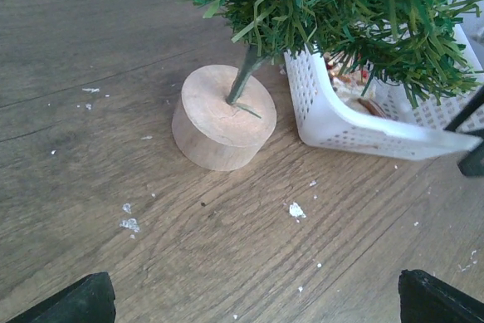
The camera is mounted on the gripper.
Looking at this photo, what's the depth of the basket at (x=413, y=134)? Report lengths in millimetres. The basket sits about 314 millimeters away.
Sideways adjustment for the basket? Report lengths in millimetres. 154 millimeters right or so.
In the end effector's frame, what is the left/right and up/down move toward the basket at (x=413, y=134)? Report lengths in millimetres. You'd move 154 millimeters right and 27 millimeters down.
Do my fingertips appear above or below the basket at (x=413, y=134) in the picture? In the picture, the fingertips are below the basket at (x=413, y=134).
